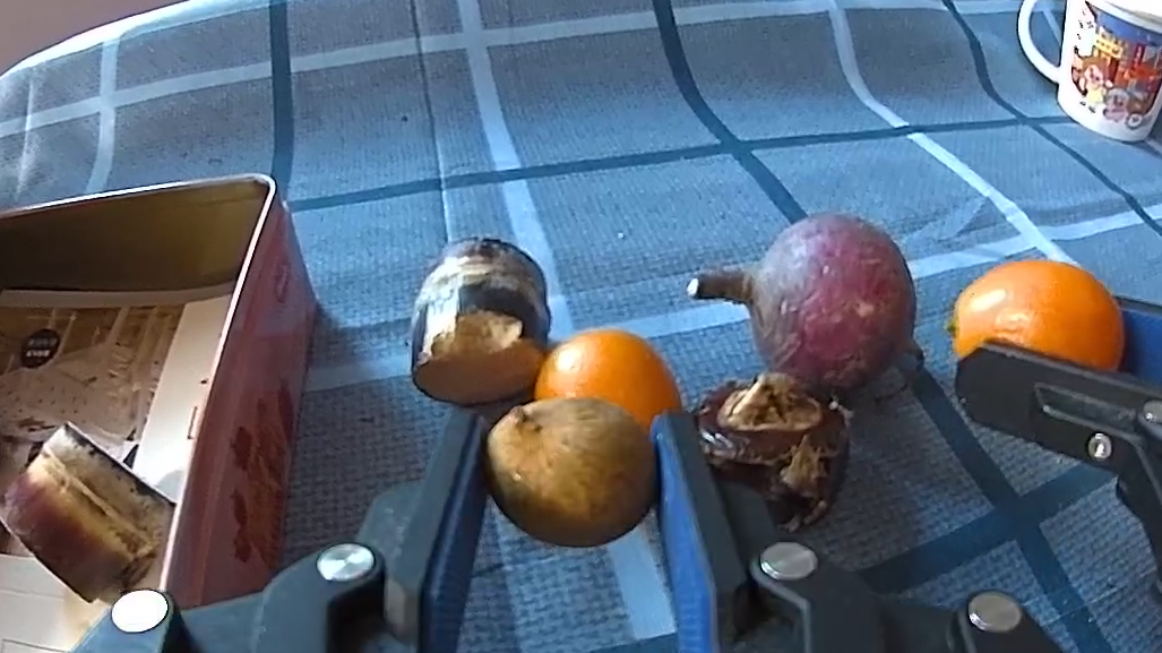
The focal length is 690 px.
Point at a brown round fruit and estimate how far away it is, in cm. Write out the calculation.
Location: (573, 471)
Endpoints: (571, 398), (571, 546)
Span in the image = 546 - 398 = 148 px
Real span: about 2.4 cm
Depth = focal length * real span / span in the image = 690 * 2.4 / 148 = 11.2 cm
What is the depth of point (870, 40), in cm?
37.4
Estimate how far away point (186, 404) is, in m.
0.187
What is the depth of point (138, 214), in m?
0.205
